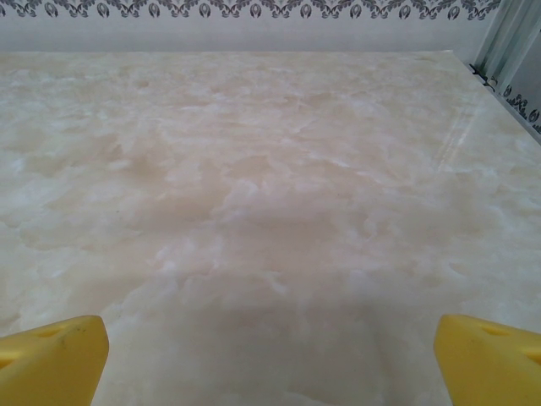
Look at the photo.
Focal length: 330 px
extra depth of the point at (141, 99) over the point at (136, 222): 10.7 centimetres
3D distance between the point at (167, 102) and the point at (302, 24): 20.0 centimetres
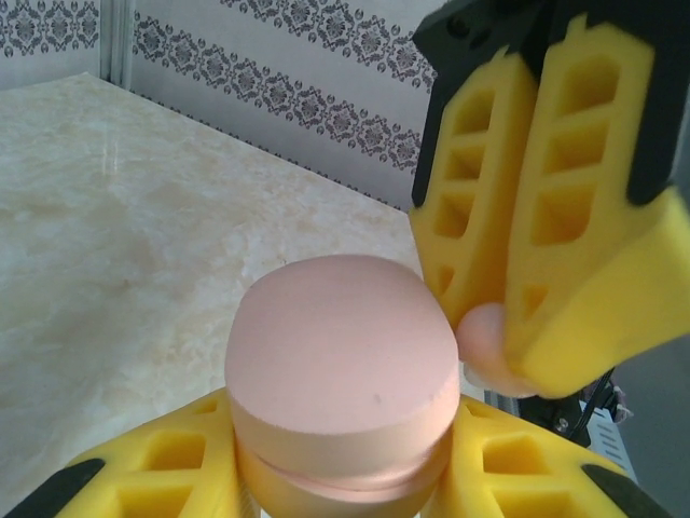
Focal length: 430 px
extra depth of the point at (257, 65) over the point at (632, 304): 63.7 centimetres
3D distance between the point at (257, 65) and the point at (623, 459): 73.4 centimetres
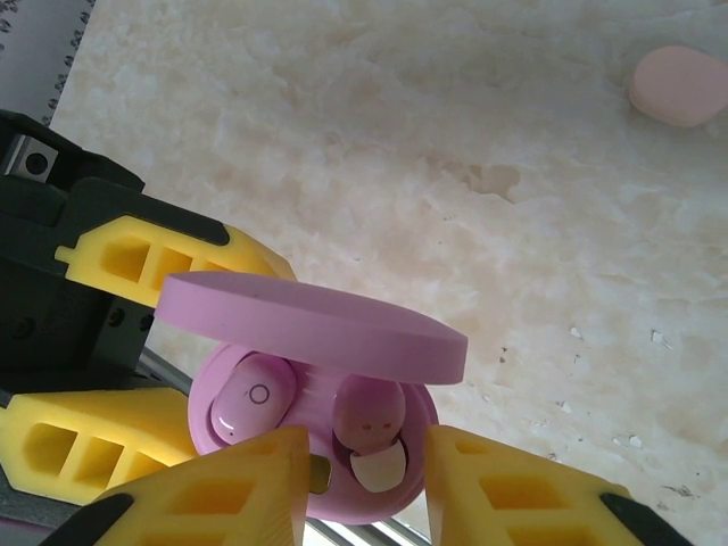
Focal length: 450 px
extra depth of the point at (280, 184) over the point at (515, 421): 8.4 centimetres
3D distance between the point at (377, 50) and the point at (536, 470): 39.5 centimetres
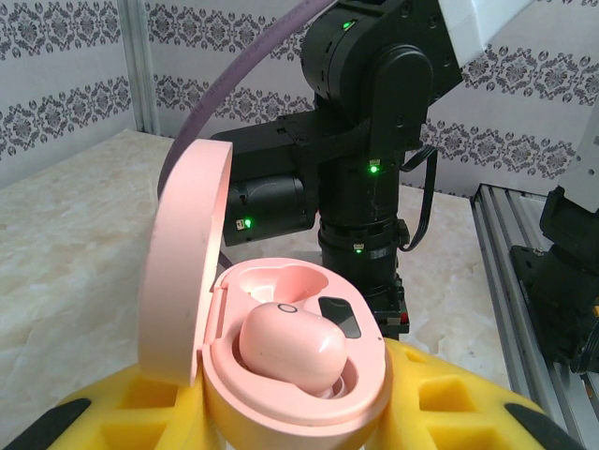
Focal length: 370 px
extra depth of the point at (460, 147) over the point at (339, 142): 47.6 centimetres
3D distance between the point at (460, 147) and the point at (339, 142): 56.5 centimetres
